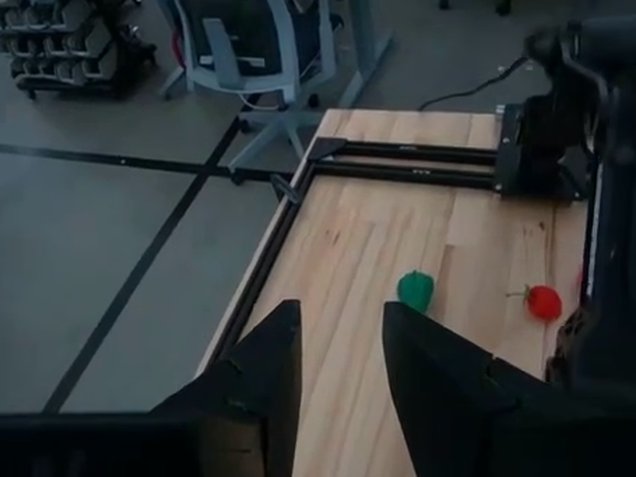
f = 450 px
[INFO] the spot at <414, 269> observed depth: 0.7 meters.
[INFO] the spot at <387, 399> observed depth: 0.6 meters.
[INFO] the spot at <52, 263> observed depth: 2.0 meters.
